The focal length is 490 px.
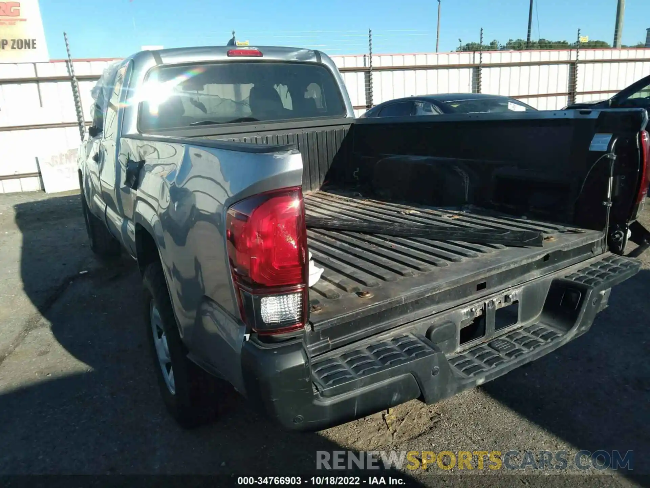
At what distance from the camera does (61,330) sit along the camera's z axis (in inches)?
161

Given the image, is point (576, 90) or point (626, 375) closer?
point (626, 375)

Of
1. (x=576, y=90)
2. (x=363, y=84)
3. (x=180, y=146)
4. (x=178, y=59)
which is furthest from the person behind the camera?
(x=576, y=90)

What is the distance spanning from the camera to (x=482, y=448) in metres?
2.49

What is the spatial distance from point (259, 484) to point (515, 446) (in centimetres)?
129

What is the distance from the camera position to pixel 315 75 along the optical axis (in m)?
4.48

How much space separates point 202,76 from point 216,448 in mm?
2674

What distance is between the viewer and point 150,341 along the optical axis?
295cm

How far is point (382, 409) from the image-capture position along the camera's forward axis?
1914 millimetres

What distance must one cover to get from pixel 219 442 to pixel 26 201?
935 centimetres

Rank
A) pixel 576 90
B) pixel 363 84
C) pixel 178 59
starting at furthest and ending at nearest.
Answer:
pixel 576 90, pixel 363 84, pixel 178 59

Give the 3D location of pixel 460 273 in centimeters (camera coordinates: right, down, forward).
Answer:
(62, 14, 224)

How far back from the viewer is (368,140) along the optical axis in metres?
4.41

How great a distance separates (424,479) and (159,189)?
6.16 feet

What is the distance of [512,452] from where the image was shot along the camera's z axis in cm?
244

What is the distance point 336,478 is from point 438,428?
661 millimetres

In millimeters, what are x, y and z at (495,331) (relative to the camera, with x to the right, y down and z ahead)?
(824, 422, 2369)

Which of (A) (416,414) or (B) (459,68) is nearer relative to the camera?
(A) (416,414)

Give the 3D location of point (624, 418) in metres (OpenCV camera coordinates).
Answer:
(1.61, 0.94, 2.63)

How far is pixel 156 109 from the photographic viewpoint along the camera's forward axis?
3541 mm

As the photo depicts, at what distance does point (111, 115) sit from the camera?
3.87m

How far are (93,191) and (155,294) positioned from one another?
260cm

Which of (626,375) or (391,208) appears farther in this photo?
(391,208)
